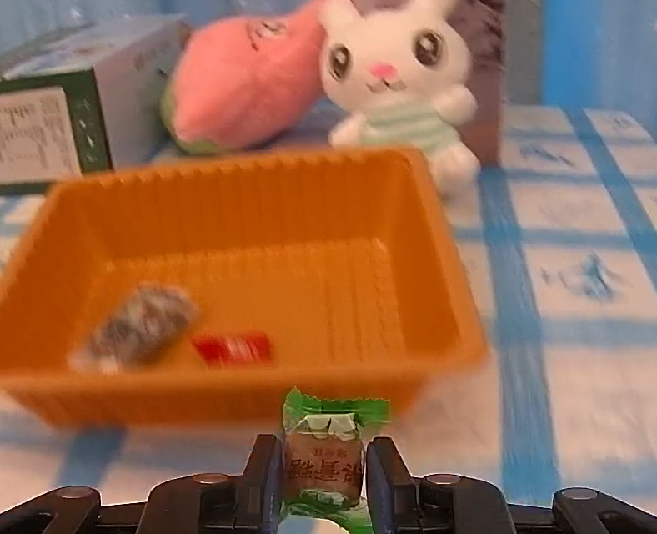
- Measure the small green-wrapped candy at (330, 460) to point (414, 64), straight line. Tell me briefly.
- roughly 38.7 centimetres
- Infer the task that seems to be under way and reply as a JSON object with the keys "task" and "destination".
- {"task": "placing wrapped candies in a container", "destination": "orange tray"}
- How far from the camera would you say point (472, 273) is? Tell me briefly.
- Looks like 42.5 centimetres.
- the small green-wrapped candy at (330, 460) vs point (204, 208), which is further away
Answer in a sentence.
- The more distant is point (204, 208).
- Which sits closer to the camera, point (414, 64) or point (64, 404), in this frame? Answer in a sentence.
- I'd say point (64, 404).
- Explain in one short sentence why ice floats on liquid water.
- Ice floats because it is less dense than liquid water.
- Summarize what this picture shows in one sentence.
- A black gripper holds a green-wrapped candy in front of an orange tray containing two other wrapped items, with plush toys and a box behind it on a blue and white cloth.
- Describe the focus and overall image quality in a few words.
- Soft and slightly blurry, with low detail.
